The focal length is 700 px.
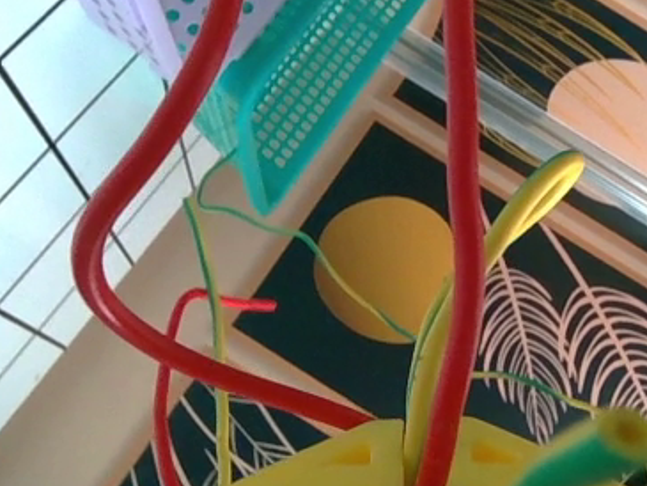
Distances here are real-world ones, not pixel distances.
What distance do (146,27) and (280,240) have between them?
53.3 centimetres

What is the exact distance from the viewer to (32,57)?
1.282 feet

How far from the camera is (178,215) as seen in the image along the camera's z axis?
0.804 m

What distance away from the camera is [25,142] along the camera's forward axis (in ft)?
1.434

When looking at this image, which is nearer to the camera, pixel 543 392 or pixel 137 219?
pixel 137 219

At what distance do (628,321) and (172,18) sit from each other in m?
0.659

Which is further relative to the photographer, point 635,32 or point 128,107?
point 635,32

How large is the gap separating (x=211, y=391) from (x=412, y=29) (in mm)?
496

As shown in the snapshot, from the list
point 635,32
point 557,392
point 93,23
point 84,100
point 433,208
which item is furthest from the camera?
point 433,208

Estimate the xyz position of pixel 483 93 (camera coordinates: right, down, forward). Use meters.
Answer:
(0.205, -0.192, 0.874)

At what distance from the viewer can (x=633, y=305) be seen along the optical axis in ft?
2.727

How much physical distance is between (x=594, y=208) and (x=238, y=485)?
0.867 metres

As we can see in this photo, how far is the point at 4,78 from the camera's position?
1.254 ft

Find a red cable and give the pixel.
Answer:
(456, 123)

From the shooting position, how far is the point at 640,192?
85.2cm

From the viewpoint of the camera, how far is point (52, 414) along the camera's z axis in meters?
0.751

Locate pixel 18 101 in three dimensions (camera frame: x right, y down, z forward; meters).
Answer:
(-0.167, -0.079, 0.405)

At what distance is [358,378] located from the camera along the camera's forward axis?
2.594 feet
